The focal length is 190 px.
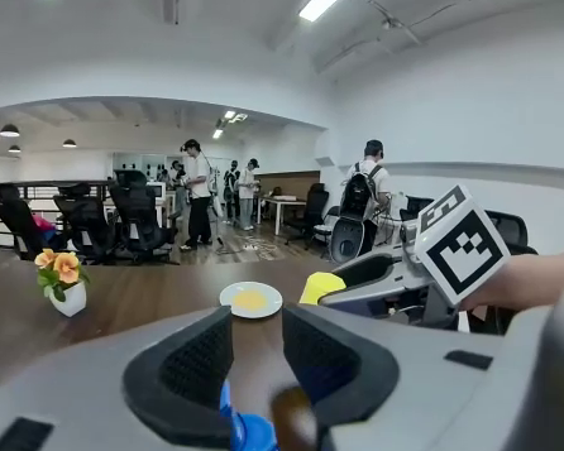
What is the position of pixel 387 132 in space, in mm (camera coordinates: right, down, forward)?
(1412, -1182, 2211)

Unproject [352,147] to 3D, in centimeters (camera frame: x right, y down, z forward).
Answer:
(109.9, -117.7, 274.4)

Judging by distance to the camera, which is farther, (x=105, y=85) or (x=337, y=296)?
(x=105, y=85)

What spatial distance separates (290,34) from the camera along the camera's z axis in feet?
6.112

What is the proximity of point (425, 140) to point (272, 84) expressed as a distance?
2.182m

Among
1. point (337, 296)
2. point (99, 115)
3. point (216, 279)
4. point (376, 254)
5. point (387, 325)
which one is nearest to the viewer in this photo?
point (387, 325)

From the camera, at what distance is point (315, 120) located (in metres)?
2.854

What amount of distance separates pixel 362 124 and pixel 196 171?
2.500 meters

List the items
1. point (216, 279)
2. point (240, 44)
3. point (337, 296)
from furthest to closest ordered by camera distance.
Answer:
1. point (240, 44)
2. point (216, 279)
3. point (337, 296)

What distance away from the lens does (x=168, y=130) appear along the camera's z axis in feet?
12.281

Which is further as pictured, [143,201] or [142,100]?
[142,100]

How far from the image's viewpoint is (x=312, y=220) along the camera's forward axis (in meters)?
3.368

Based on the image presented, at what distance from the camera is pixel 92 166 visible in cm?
297.5

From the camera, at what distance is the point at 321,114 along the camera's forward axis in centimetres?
287.8

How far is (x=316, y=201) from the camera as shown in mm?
3353

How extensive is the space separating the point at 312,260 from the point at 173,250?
236.7cm

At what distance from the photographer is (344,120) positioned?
2783 mm

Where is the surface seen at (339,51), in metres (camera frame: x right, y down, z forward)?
(0.959, -2.558, 2.179)

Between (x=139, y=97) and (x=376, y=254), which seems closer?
(x=376, y=254)

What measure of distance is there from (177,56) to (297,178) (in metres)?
3.112

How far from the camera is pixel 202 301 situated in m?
0.432

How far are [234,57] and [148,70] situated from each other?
3.942 ft

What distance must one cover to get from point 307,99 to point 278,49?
2.968 feet
